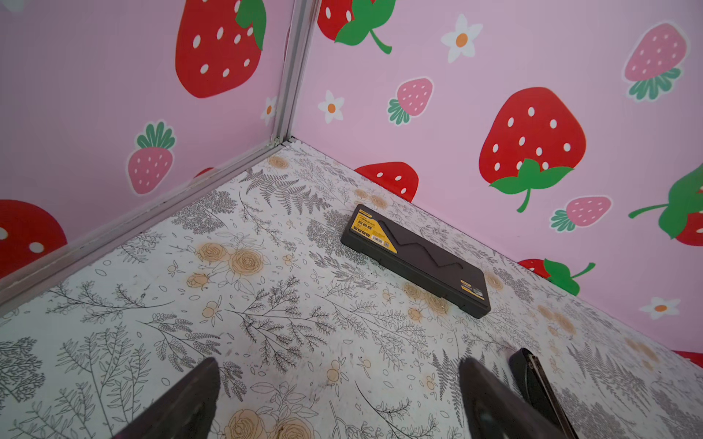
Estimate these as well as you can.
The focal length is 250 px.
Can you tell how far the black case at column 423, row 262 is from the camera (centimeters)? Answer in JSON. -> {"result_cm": 38.8}
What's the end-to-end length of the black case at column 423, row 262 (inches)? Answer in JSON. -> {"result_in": 9.7}
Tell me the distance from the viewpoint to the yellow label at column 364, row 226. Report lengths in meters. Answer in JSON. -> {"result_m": 0.396}
